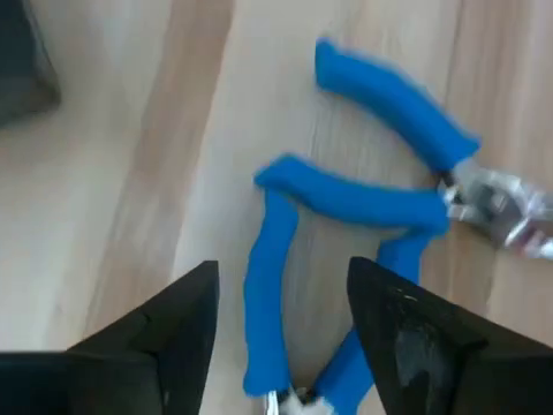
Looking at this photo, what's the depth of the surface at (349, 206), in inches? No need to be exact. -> 6 in
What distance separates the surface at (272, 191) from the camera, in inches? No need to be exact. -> 6 in
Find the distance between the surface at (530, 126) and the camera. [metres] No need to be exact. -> 0.17 m
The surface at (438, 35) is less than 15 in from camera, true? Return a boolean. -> True
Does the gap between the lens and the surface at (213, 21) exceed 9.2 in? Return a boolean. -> False
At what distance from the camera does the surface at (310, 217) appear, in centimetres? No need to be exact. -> 16 cm
